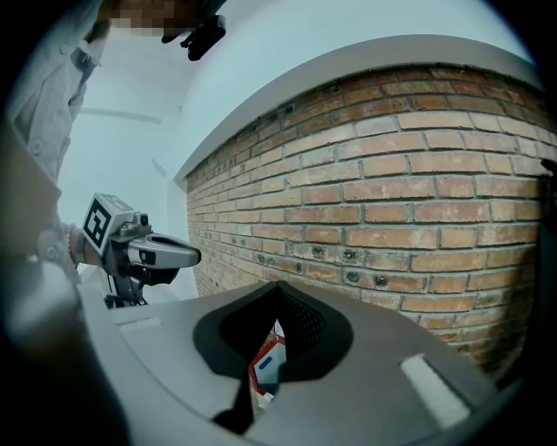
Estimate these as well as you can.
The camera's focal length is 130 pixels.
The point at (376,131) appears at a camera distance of 262 millimetres.
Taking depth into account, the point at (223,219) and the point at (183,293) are 1190 millimetres apart.
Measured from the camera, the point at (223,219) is 716 millimetres away.
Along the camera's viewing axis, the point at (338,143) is 330 millimetres out.
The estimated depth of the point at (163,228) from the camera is 1050 millimetres.
